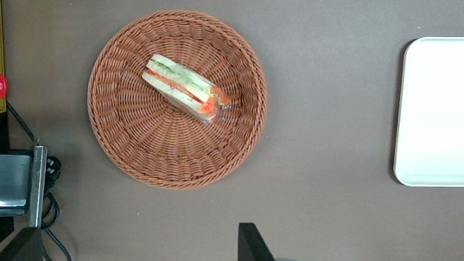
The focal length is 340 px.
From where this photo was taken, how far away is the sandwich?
0.483 m
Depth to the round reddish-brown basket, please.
0.578 m
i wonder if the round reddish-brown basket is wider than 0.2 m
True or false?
True
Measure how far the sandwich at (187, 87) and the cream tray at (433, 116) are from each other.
0.451 m
